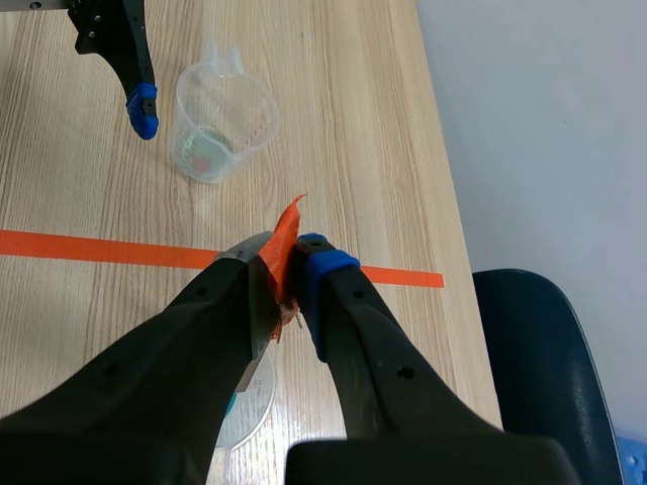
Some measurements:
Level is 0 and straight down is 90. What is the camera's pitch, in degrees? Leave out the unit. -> 54
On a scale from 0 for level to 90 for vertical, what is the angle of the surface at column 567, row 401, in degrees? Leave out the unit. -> 49
